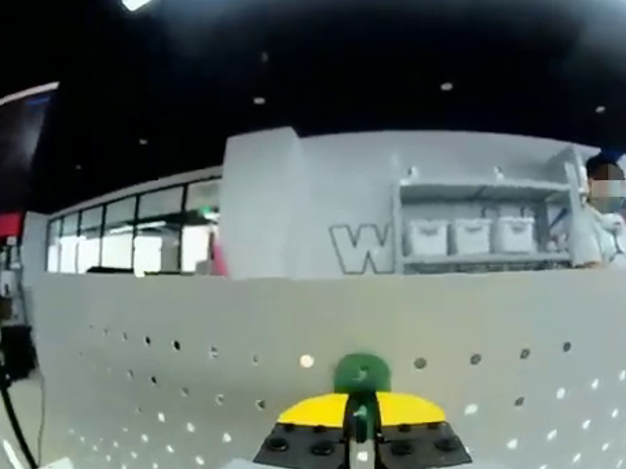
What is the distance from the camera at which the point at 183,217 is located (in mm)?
3786

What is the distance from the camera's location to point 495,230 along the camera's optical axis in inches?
69.41

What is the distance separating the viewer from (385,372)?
4.46 inches

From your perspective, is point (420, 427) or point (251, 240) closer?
point (420, 427)

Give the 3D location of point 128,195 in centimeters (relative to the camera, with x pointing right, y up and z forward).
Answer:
(-311.1, 68.6, 415.4)

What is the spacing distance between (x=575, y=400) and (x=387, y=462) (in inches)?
4.85

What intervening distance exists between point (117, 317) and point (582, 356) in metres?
0.277

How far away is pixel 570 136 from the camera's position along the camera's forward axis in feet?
7.191

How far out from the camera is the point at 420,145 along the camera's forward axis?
8.716 ft

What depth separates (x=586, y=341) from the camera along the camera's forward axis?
9.0 centimetres

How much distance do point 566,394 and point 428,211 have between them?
2.572m

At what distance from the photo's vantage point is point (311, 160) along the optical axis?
293.7 cm

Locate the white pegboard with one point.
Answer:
[535,370]

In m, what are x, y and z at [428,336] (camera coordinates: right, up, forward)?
(0.049, -0.044, 0.113)

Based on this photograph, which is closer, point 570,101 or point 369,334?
point 369,334

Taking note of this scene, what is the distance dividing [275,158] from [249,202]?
1.655 ft

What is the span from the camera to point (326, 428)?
0.236 ft

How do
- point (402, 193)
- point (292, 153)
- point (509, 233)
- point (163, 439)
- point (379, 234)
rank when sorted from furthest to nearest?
point (292, 153) > point (379, 234) > point (402, 193) > point (509, 233) > point (163, 439)
